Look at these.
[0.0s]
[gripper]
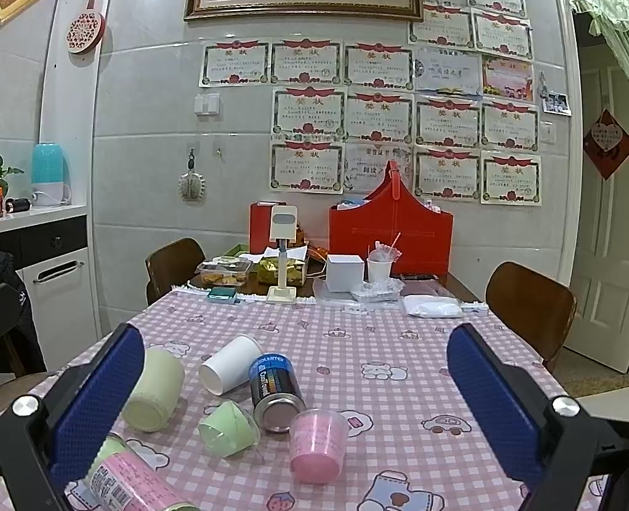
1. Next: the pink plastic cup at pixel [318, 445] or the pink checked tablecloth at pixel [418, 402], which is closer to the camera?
the pink plastic cup
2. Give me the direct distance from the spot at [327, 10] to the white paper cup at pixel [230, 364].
roughly 1.318 metres
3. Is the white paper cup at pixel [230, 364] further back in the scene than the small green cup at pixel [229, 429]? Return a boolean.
true
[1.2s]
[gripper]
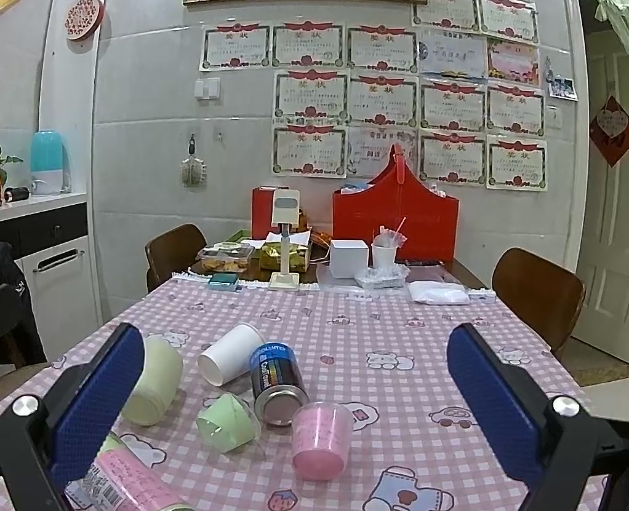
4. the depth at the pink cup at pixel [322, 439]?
roughly 0.345 metres
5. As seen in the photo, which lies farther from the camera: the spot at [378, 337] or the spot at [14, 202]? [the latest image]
the spot at [14, 202]
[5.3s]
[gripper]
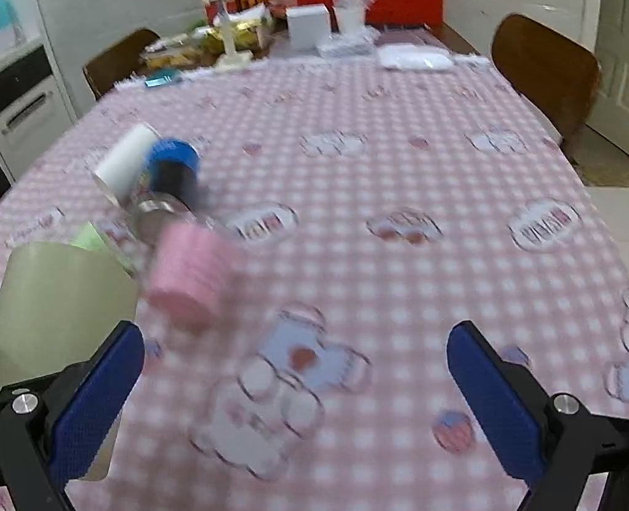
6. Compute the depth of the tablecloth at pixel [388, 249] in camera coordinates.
roughly 0.331 metres
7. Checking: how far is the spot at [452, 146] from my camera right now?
roughly 0.435 metres
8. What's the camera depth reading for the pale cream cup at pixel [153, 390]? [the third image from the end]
roughly 0.415 metres
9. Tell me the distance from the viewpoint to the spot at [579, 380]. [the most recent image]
roughly 0.221 metres
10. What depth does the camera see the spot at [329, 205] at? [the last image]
roughly 0.378 metres
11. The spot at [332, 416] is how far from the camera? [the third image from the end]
roughly 0.407 metres
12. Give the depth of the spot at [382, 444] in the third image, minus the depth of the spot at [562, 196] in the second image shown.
-1.098 metres
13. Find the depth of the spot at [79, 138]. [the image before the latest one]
roughly 1.388 metres
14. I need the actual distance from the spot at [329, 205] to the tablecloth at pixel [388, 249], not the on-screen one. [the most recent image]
roughly 0.082 metres
